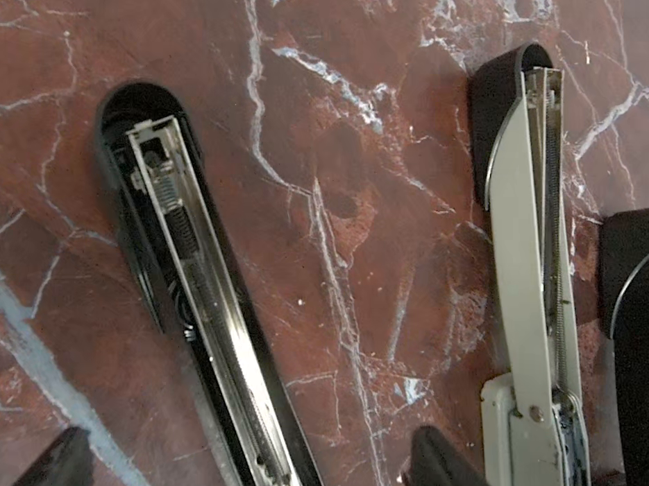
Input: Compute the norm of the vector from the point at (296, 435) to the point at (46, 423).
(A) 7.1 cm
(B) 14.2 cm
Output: A
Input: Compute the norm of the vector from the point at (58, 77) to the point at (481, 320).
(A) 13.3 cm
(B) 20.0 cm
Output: B
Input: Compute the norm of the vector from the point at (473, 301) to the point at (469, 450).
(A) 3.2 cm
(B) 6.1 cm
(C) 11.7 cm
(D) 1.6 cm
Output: B
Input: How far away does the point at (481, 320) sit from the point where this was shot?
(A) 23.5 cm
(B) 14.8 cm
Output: A
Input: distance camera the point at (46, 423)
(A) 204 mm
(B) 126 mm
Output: B
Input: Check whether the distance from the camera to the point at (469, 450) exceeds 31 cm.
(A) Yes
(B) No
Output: B
